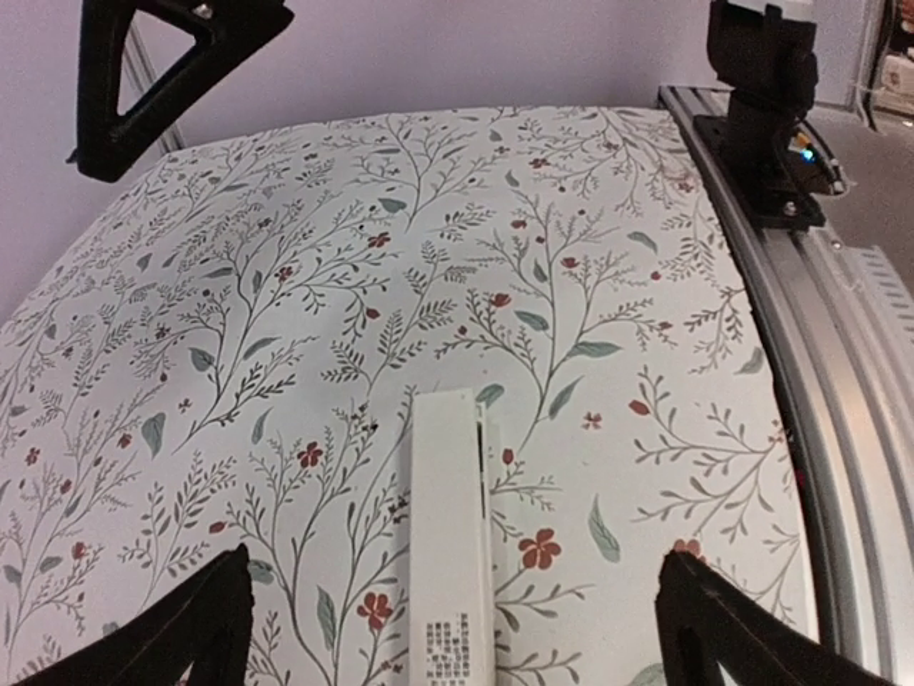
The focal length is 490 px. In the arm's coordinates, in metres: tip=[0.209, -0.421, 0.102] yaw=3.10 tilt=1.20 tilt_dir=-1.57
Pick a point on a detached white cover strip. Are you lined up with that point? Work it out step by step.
Detached white cover strip: at (452, 639)
Spot straight below the gripper: (482, 633)
Offset right in the image ≈ -0.011 m
Offset up in the image ≈ -0.001 m
Image right, in the arm's axes = (cos(yaw), sin(yaw)) = (cos(3.10), sin(3.10)) = (-0.999, 0.042)
Image up, in the arm's axes = (-sin(yaw), cos(yaw)) = (-0.042, -0.999)
Move = offset right * image right + offset up * image up = -0.011 * (-0.999, 0.042) + (-0.001) * (-0.042, -0.999) = (0.011, 0.001) m
Target = tip + move = (0.209, -0.421) + (0.011, 0.001) = (0.220, -0.420) m
Length of the move = sqrt(0.011^2 + 0.001^2) = 0.011 m
Lined up (within 0.02 m)? 0.011 < 0.02, so yes
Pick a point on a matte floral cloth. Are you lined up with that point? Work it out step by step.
Matte floral cloth: at (217, 365)
Spot straight below the gripper: (482, 633)
Offset right in the image ≈ -0.168 m
Offset up in the image ≈ 0.161 m
Image right, in the arm's axes = (cos(yaw), sin(yaw)) = (cos(3.10), sin(3.10)) = (-0.999, 0.042)
Image up, in the arm's axes = (-sin(yaw), cos(yaw)) = (-0.042, -0.999)
Move = offset right * image right + offset up * image up = -0.168 * (-0.999, 0.042) + 0.161 * (-0.042, -0.999) = (0.161, -0.168) m
Target = tip + move = (0.209, -0.421) + (0.161, -0.168) = (0.370, -0.589) m
Length of the move = sqrt(0.161^2 + (-0.168)^2) = 0.233 m
Lined up (within 0.02 m)? 0.233 >= 0.02, so no
